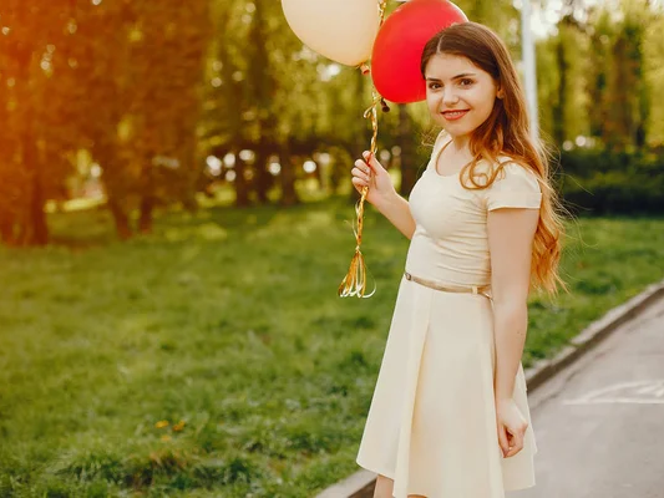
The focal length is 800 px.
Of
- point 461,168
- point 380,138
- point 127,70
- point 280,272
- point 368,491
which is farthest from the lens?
point 380,138

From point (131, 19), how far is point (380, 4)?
15.3 metres

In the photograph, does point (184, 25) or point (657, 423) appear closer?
point (657, 423)

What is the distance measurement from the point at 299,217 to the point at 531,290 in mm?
18460

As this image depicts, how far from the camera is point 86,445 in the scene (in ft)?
15.0

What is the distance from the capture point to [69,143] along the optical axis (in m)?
16.0

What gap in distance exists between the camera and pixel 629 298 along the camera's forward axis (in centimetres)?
827

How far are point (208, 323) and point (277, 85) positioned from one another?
1602 cm

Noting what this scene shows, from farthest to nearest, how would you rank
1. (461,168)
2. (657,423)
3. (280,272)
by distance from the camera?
(280,272) → (657,423) → (461,168)

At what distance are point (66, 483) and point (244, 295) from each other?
5714mm

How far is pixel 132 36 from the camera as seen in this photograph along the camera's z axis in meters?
17.2

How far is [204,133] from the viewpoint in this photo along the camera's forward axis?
2647 centimetres

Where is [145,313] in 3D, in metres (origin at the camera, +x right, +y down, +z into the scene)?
(-2.10, 0.72, 9.00)

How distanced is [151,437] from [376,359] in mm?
2188

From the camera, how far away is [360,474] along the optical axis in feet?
13.5

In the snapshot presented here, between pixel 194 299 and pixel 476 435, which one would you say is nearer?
pixel 476 435

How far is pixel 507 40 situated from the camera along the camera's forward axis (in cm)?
1985

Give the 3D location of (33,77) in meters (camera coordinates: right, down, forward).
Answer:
(-6.02, -3.45, 16.12)

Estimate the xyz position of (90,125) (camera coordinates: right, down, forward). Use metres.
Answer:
(-4.88, -2.50, 16.15)

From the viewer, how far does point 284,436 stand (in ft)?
15.4

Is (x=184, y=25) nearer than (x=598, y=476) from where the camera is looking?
No

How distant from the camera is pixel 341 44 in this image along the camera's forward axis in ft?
9.71

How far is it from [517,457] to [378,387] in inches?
19.0
